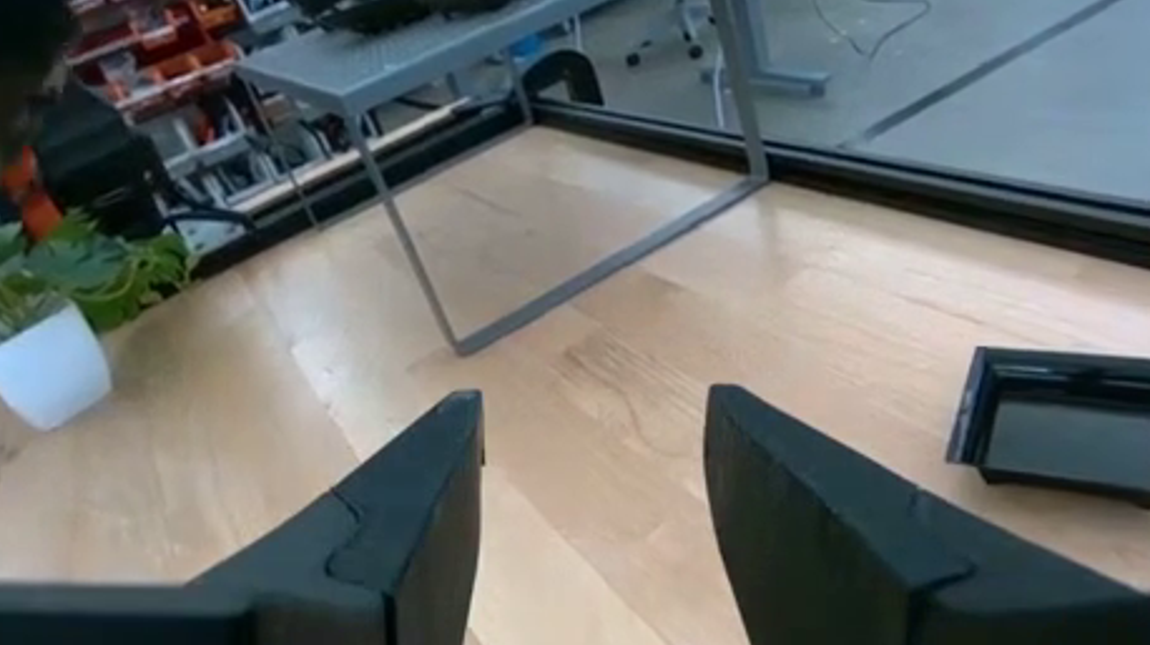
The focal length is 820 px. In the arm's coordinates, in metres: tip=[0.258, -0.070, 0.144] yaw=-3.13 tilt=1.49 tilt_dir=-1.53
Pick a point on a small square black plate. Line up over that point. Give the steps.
Small square black plate: at (1075, 422)
Spot straight below the gripper: below the picture
Gap right in the picture ≈ 0.136 m
Gap up in the picture ≈ 0.129 m
Picture right, in the arm's axes = (cos(yaw), sin(yaw)) = (cos(-3.13), sin(-3.13)) = (-1.000, -0.012)
Picture up, in the arm's axes = (-sin(yaw), cos(yaw)) = (0.012, -1.000)
Move = gap right × picture right + gap up × picture up = 0.136 × (-1.000, -0.012) + 0.129 × (0.012, -1.000) = (-0.134, -0.131) m
Goal = tip + move = (0.258, -0.070) + (-0.134, -0.131) = (0.124, -0.201) m
Distance to move = √((-0.134)² + (-0.131)²) = 0.187 m
Lined up already (within 0.02 m)? 0.187 ≥ 0.02, so no
